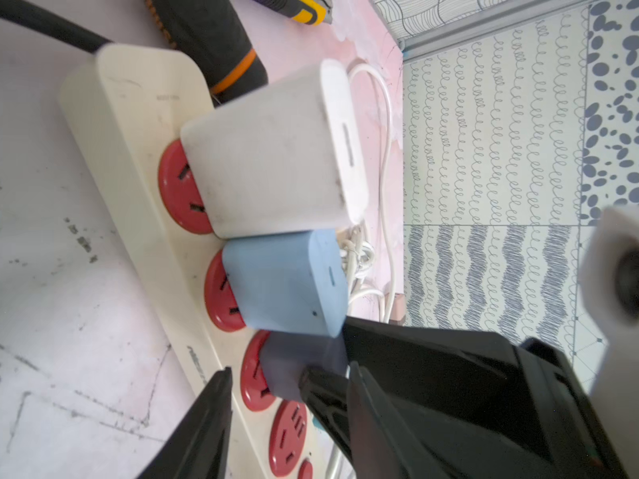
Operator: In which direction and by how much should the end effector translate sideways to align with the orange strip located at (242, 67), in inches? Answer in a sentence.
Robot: In the left-right direction, the orange strip located at (242, 67) is displaced from the claw by 1.0 inches left.
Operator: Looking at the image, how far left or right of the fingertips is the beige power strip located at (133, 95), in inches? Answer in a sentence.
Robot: Lining my fingers up with the beige power strip located at (133, 95) takes a sideways move of 2.1 inches left.
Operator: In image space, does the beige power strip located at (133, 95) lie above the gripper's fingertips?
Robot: Yes.
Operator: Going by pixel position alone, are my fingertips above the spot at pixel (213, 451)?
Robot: Yes.
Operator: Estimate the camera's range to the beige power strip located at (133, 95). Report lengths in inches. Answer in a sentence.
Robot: The depth at the beige power strip located at (133, 95) is 3.6 inches.
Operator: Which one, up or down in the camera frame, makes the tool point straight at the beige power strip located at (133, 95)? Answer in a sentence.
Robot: To aim directly at the beige power strip located at (133, 95), the end effector must shift, in its own camera frame, up.
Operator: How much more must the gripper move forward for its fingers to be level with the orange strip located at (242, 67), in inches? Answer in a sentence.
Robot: Ignoring sideways offset, the orange strip located at (242, 67) is ahead of the fingertips along the tool axis by 3.9 inches.
